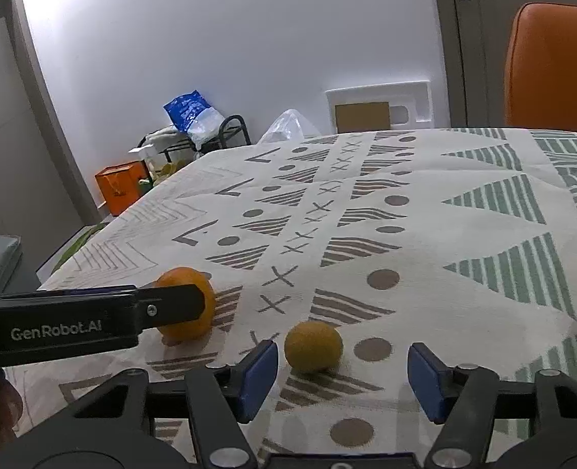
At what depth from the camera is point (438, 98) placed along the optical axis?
1.442 metres

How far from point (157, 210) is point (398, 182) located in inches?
10.44

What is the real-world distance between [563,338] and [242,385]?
0.493 feet

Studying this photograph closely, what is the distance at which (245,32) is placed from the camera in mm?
1621

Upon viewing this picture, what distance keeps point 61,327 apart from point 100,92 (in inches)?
100.53

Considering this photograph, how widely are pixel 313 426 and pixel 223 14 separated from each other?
1.882 m

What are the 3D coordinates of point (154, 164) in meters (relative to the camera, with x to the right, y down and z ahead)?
(-0.776, -0.405, 2.066)

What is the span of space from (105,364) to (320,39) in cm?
161.9

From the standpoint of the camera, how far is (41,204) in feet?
7.425

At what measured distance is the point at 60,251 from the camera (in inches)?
94.36

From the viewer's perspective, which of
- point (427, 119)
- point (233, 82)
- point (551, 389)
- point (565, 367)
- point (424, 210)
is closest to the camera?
point (551, 389)

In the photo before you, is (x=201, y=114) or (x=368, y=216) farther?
(x=201, y=114)

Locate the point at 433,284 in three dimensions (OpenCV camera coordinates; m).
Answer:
(0.080, 0.028, 0.198)

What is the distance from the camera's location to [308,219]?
11.73 inches

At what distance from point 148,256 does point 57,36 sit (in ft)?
8.888

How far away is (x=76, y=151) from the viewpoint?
2.408 m

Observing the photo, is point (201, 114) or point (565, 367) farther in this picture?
point (201, 114)

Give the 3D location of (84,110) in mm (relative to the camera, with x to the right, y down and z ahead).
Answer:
(-1465, -883, 2303)

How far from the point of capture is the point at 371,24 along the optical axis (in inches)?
54.68

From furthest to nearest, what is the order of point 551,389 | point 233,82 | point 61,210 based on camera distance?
point 61,210, point 233,82, point 551,389

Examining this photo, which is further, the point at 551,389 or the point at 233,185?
the point at 233,185

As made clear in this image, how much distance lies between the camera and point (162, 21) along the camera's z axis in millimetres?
1731

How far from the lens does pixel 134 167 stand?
2.219m
